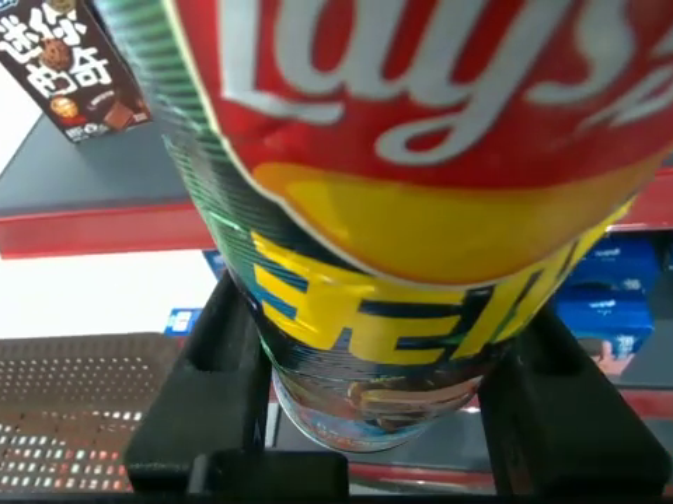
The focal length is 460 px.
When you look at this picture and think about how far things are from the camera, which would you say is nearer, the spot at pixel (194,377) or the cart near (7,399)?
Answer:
the spot at pixel (194,377)
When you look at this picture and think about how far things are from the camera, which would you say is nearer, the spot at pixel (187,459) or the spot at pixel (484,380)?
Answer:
the spot at pixel (187,459)
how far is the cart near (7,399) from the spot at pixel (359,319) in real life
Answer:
46.6 cm
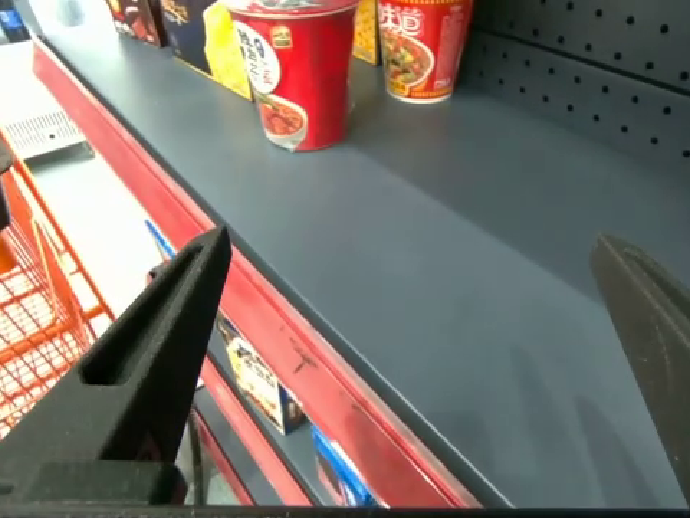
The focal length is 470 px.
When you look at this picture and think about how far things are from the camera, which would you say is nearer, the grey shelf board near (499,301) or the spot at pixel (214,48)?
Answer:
the grey shelf board near (499,301)
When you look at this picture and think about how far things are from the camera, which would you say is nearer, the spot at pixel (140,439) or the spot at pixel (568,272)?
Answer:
the spot at pixel (140,439)
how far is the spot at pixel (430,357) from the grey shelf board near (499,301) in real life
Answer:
5.0 cm
